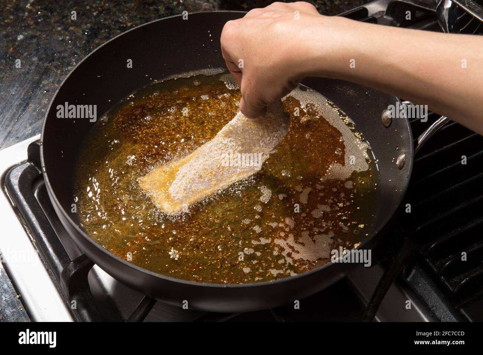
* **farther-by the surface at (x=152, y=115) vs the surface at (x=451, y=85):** 227 millimetres
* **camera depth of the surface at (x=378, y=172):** 648 millimetres
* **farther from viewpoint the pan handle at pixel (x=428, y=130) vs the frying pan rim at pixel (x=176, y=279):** The pan handle
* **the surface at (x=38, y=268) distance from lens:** 578 millimetres
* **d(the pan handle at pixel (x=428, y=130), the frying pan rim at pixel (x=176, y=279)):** 251 millimetres
